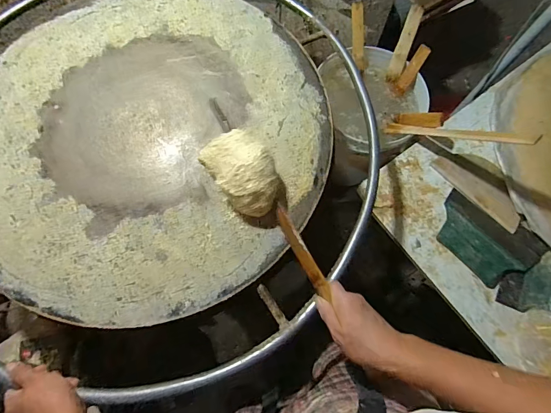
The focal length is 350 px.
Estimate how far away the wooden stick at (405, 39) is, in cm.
87.5
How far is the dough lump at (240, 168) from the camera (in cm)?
53.4
